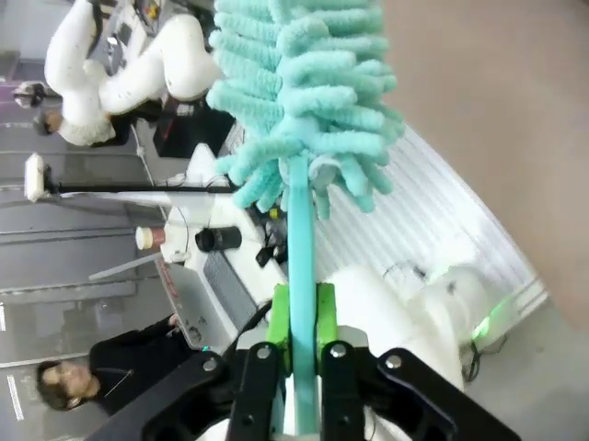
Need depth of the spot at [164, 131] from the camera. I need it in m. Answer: About 2.232 metres.
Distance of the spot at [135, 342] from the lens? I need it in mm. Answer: About 1475 millimetres.
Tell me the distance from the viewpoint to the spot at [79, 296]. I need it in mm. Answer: About 2717 millimetres.
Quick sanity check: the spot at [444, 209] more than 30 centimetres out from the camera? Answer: Yes.
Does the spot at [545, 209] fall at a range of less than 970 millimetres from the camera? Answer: Yes.
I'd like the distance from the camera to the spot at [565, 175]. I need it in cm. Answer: About 37.8 centimetres.
